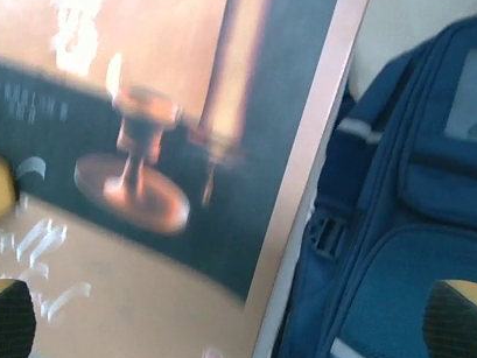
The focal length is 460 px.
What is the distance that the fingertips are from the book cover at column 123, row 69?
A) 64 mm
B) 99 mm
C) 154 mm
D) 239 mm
A)
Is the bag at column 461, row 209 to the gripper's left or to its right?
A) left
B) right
B)
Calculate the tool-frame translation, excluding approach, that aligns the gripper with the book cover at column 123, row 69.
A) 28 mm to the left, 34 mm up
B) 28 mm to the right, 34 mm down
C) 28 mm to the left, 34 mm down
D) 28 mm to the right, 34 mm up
A)
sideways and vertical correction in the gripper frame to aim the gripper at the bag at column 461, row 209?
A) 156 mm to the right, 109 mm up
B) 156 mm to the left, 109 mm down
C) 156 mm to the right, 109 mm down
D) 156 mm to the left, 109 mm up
C)
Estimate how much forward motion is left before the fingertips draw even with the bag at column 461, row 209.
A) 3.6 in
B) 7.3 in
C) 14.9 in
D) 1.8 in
B)
